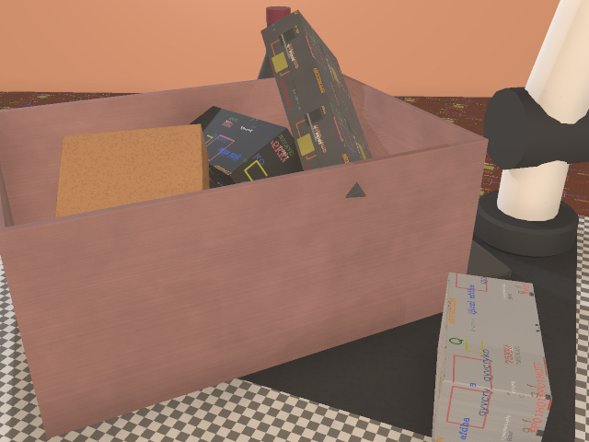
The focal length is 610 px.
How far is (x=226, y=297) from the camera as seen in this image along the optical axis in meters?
0.459

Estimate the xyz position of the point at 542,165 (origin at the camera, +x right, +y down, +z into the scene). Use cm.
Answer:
(26.1, -5.9, 64.2)

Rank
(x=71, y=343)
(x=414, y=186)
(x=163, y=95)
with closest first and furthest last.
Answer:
(x=71, y=343) → (x=414, y=186) → (x=163, y=95)

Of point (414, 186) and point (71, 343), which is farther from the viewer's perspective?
point (414, 186)

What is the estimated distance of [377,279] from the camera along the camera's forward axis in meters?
0.523

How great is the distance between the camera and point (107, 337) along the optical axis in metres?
0.426

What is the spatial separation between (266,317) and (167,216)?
127 mm

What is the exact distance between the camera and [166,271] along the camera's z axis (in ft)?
1.394

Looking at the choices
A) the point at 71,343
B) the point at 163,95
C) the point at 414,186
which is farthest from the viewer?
the point at 163,95

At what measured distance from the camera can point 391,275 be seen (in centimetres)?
52.8

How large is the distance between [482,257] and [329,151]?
0.262 meters

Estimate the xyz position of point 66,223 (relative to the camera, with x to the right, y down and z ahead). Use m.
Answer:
(-0.142, 0.001, 0.378)

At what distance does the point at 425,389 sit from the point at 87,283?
273 mm

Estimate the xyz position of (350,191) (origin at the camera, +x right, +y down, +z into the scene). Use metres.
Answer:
(0.043, -0.023, 0.468)

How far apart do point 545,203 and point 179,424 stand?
44.9cm

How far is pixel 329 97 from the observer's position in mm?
500

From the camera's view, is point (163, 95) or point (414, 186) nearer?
point (414, 186)

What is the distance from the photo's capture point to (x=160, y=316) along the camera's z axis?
17.28 inches

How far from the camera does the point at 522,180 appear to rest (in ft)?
2.159

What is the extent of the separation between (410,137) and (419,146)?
1.5 centimetres

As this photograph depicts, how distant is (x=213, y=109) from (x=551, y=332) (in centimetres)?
40.0

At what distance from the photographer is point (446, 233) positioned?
1.762 ft
